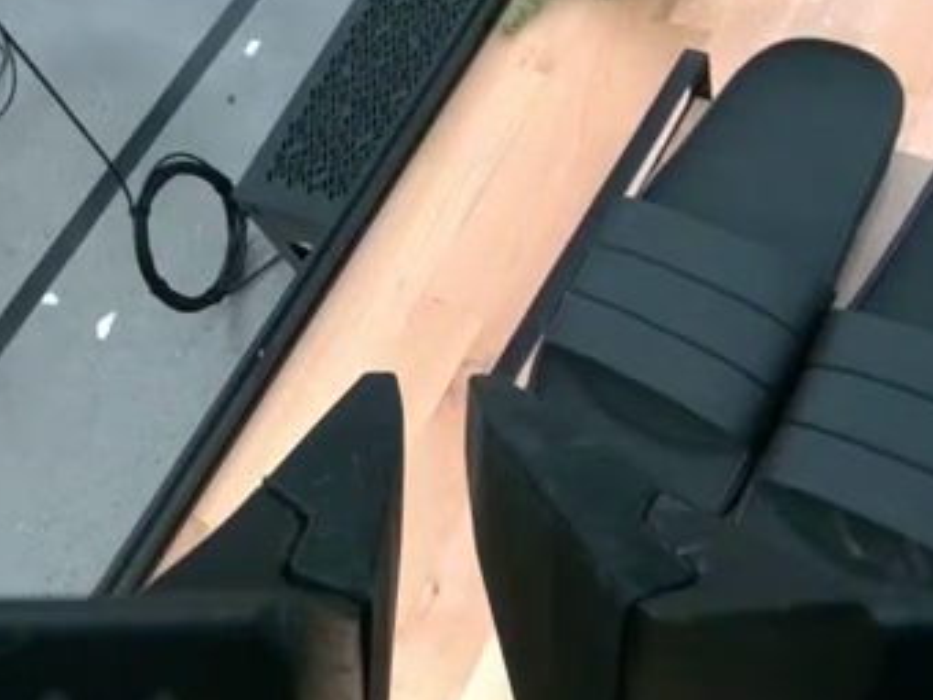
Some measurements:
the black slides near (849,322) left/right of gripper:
right
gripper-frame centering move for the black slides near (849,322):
right by 16 centimetres, down by 7 centimetres
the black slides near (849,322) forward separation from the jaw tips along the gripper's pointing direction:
19 centimetres
